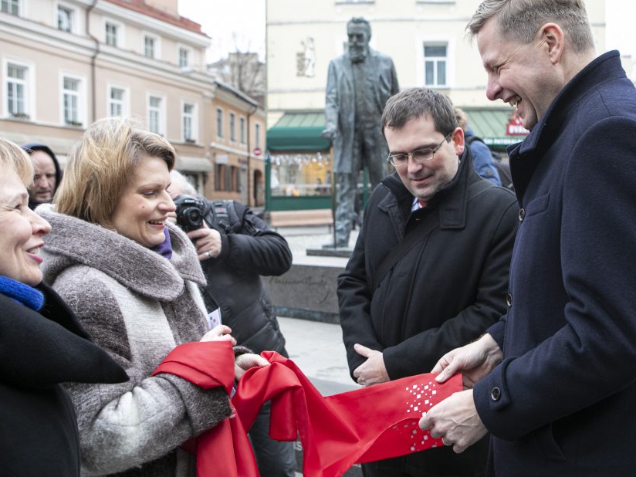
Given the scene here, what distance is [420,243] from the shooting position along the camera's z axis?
2.42 m

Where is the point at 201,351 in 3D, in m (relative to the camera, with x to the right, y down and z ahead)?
(-0.34, 0.33, 1.88)

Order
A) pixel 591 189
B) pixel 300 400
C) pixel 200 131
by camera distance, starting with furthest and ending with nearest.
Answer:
pixel 200 131
pixel 300 400
pixel 591 189

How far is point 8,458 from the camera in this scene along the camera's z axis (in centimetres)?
128

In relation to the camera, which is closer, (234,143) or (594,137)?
(594,137)

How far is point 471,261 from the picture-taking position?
92.6 inches

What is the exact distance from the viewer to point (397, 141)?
2454mm

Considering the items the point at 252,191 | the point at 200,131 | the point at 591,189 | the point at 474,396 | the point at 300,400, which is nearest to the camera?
the point at 591,189

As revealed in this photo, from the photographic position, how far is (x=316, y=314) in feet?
22.9

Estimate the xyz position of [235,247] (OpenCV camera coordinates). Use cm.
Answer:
(-40, 4, 316)

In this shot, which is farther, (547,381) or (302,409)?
(302,409)

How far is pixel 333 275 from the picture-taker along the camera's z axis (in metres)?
6.70

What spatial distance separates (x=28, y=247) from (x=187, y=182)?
1.78 m

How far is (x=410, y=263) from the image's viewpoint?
2400mm

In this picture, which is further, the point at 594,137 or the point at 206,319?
the point at 206,319

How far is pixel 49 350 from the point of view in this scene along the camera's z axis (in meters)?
1.35

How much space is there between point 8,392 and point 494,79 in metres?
1.41

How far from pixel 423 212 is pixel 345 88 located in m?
5.72

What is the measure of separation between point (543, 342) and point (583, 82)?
2.10 feet

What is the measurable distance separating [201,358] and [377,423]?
26.3 inches

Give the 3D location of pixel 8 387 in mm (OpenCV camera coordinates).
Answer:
(-635, 306, 1334)

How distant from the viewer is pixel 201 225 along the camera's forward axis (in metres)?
3.04

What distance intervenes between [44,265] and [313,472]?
1038 millimetres
